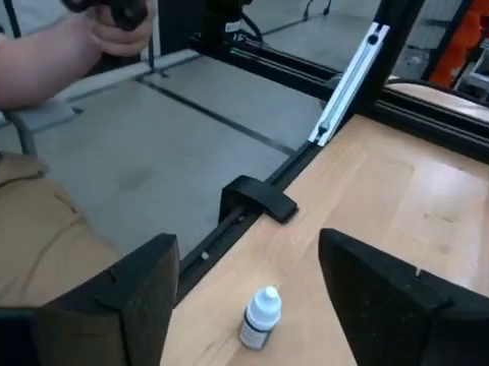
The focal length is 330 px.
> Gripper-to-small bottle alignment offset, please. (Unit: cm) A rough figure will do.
Jog 1 centimeter to the right and 6 centimeters down.
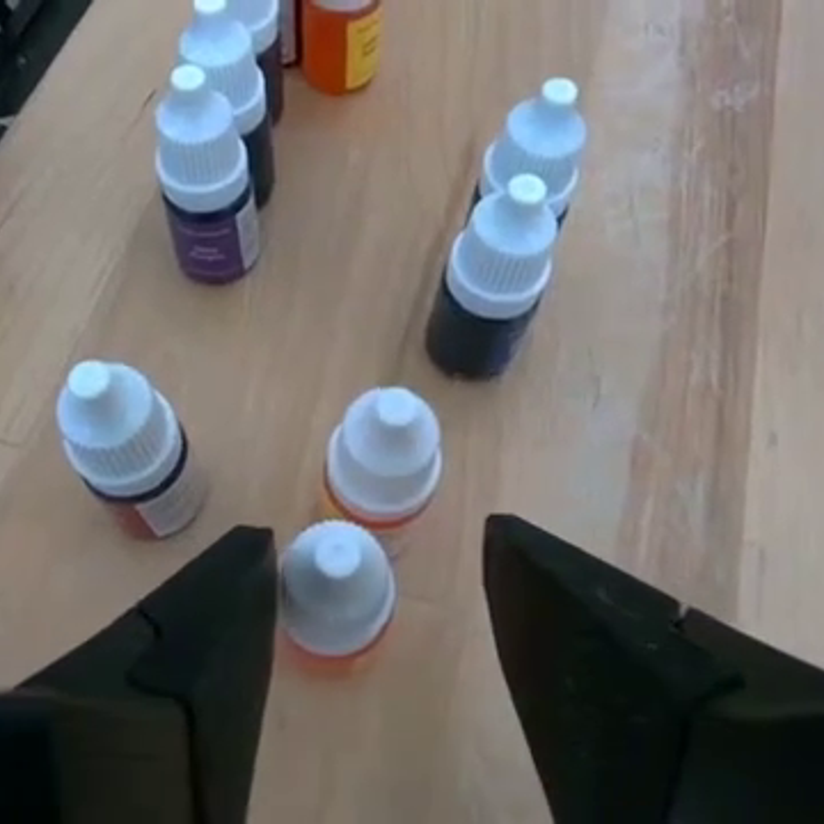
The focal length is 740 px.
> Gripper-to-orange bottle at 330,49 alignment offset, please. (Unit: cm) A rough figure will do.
Jog 1 centimeter to the left and 8 centimeters up.
